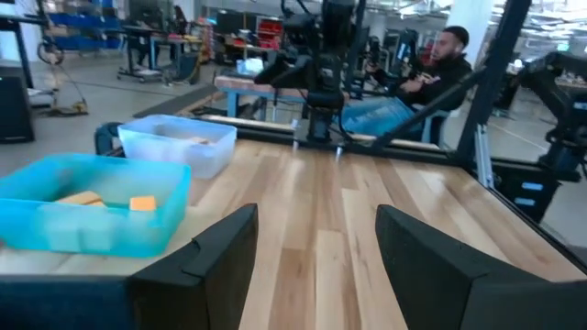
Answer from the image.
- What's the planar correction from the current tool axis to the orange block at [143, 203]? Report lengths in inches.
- In the gripper's frame, pointing the fingers straight at the orange block at [143, 203] calls for a shift of 8.0 inches left and 4.5 inches down.
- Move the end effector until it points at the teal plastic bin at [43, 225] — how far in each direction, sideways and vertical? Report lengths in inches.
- Pointing the fingers straight at the teal plastic bin at [43, 225] calls for a shift of 10.6 inches left and 4.0 inches down.
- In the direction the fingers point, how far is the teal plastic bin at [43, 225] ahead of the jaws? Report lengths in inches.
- Moving straight along its axis, the tool tip reaches the level of the teal plastic bin at [43, 225] after 6.5 inches.
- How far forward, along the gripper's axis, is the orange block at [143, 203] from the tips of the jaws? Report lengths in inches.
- Along the gripper's pointing direction, the orange block at [143, 203] lies ahead of the fingertips by 9.4 inches.
